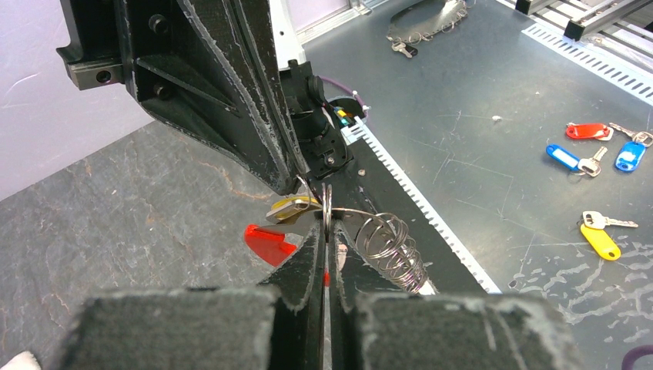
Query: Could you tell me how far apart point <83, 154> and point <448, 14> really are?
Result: 84cm
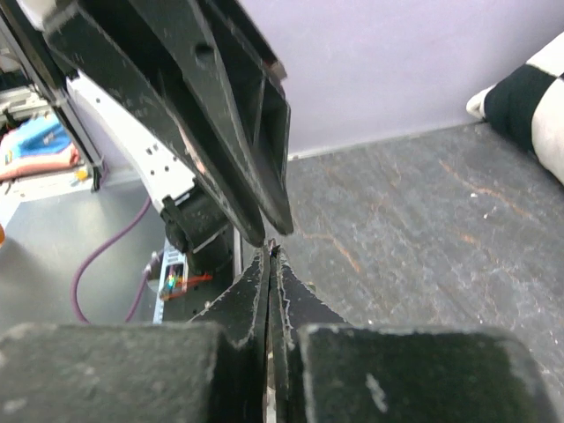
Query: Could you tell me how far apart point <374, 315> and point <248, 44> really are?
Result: 40cm
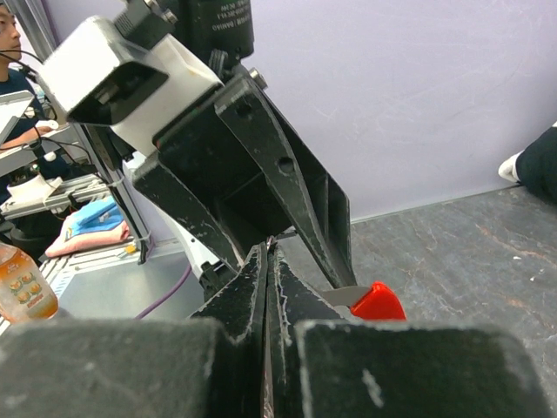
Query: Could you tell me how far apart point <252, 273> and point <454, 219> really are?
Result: 67cm
